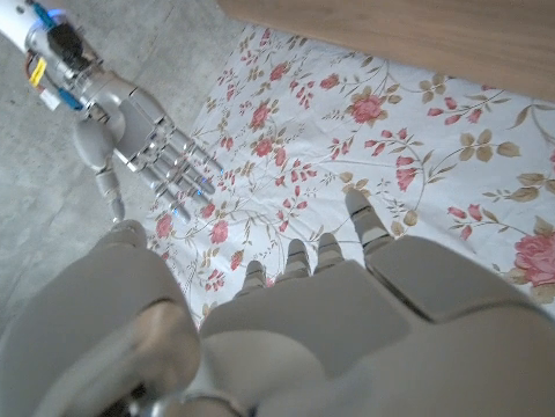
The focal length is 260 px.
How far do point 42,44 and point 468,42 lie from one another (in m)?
0.54

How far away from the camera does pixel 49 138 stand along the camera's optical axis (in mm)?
727

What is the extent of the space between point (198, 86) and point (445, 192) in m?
0.85

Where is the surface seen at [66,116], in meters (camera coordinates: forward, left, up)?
(0.729, 0.656, 0.263)

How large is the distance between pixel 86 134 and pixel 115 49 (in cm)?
62.3

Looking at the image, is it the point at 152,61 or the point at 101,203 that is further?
the point at 101,203

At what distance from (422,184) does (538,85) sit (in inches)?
6.52

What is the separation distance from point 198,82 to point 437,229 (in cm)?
87.4

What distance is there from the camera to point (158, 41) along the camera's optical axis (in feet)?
2.61

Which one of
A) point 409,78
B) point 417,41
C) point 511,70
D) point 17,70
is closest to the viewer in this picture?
point 511,70

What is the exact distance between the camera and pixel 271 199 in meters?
0.60

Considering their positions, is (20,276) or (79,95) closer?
(79,95)

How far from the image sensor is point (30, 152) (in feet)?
2.34

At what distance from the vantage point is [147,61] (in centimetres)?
80.2

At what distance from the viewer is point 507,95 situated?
42.3 centimetres

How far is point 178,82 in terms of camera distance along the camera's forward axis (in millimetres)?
891

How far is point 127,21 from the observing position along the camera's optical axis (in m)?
0.72

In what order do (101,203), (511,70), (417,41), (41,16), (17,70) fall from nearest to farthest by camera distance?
(41,16) < (511,70) < (417,41) < (17,70) < (101,203)

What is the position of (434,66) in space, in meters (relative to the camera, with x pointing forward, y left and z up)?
(0.474, -0.258, 0.217)

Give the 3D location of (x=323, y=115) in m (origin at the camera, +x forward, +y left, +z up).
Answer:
(0.599, -0.098, 0.191)

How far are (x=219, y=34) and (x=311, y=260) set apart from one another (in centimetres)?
81.9

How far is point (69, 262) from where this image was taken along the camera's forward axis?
3.144 ft

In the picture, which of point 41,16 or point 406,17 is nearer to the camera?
point 41,16
